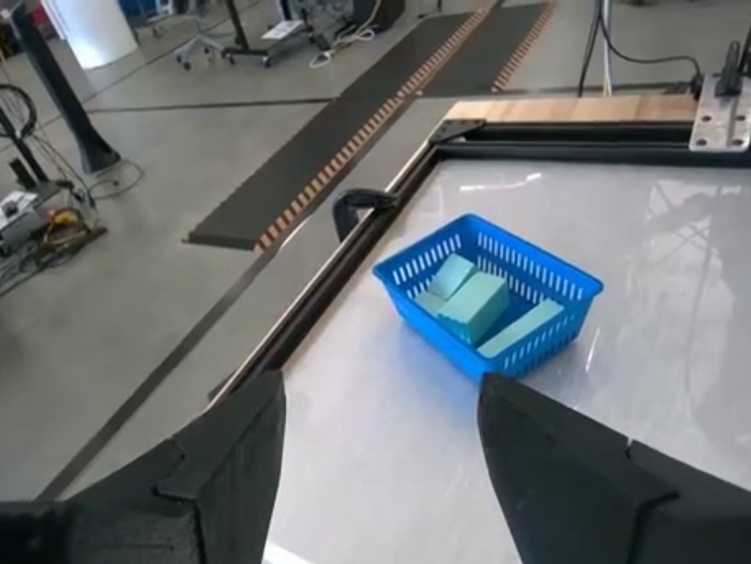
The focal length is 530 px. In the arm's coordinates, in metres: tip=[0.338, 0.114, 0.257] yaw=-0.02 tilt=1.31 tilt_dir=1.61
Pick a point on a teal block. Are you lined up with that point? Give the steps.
Teal block: at (470, 311)
Where the gripper would land if lowered straight down: below the image
Gap right in the image ~ 0.057 m
Gap up in the image ~ 0.273 m
Image right, in the arm's axes = (cos(yaw), sin(yaw)) = (cos(-0.02), sin(-0.02)) = (1.000, -0.020)
Image up, in the arm's axes = (-sin(yaw), cos(yaw)) = (0.020, 1.000)
Move = gap right * image right + gap up * image up = 0.057 * (1.000, -0.020) + 0.273 * (0.020, 1.000) = (0.062, 0.272) m
New position = tip + move = (0.338, 0.114) + (0.062, 0.272) = (0.400, 0.386) m
Length of the move = sqrt(0.062**2 + 0.272**2) = 0.279 m
Lined up (within 0.02 m)? 0.279 >= 0.02, so no
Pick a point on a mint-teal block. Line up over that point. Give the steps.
Mint-teal block: at (456, 270)
Where the gripper would land if lowered straight down: below the image
Gap right in the image ~ 0.055 m
Gap up in the image ~ 0.328 m
Image right, in the arm's axes = (cos(yaw), sin(yaw)) = (cos(-0.02), sin(-0.02)) = (1.000, -0.020)
Image up, in the arm's axes = (-sin(yaw), cos(yaw)) = (0.020, 1.000)
Move = gap right * image right + gap up * image up = 0.055 * (1.000, -0.020) + 0.328 * (0.020, 1.000) = (0.062, 0.327) m
New position = tip + move = (0.338, 0.114) + (0.062, 0.327) = (0.400, 0.441) m
Length of the move = sqrt(0.062**2 + 0.327**2) = 0.333 m
Already lined up (within 0.02 m)? 0.333 >= 0.02, so no
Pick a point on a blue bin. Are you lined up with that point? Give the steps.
Blue bin: at (544, 278)
Where the gripper would land if lowered straight down: below the image
Gap right in the image ~ 0.120 m
Gap up in the image ~ 0.286 m
Image right, in the arm's axes = (cos(yaw), sin(yaw)) = (cos(-0.02), sin(-0.02)) = (1.000, -0.020)
Image up, in the arm's axes = (-sin(yaw), cos(yaw)) = (0.020, 1.000)
Move = gap right * image right + gap up * image up = 0.120 * (1.000, -0.020) + 0.286 * (0.020, 1.000) = (0.126, 0.284) m
New position = tip + move = (0.338, 0.114) + (0.126, 0.284) = (0.464, 0.398) m
Length of the move = sqrt(0.126**2 + 0.284**2) = 0.311 m
Lined up (within 0.02 m)? 0.311 >= 0.02, so no
